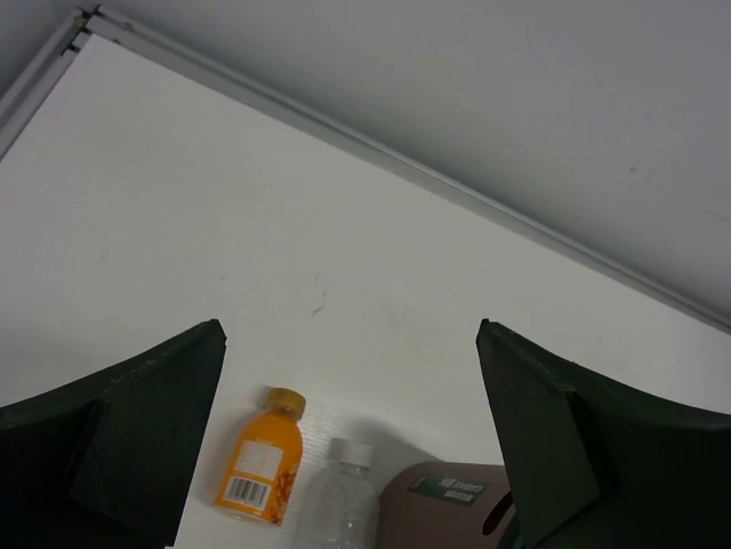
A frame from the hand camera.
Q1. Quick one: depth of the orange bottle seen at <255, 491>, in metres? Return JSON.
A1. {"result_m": 0.375}

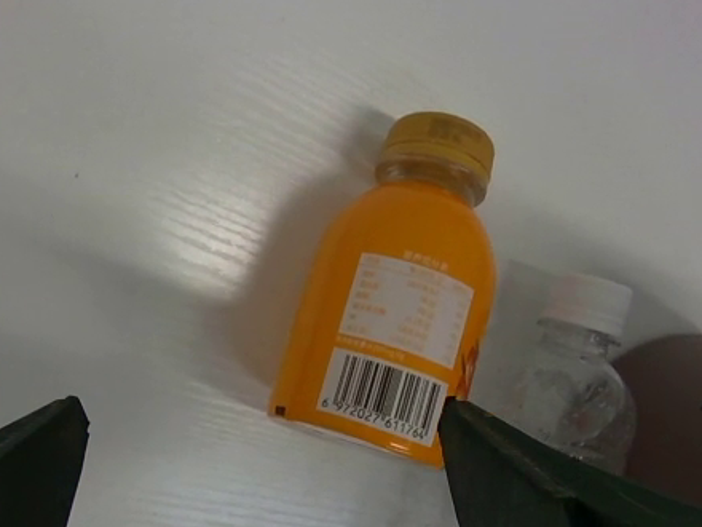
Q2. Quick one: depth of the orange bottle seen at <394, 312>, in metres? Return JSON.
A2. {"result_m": 0.188}

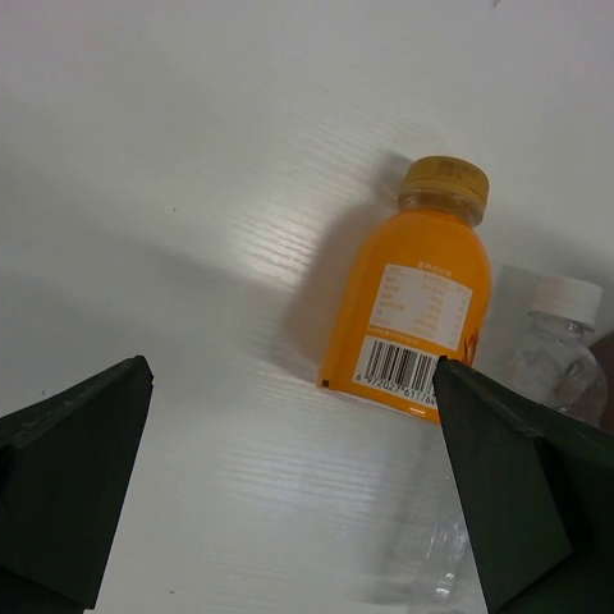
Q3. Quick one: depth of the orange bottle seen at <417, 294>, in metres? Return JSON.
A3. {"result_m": 0.200}

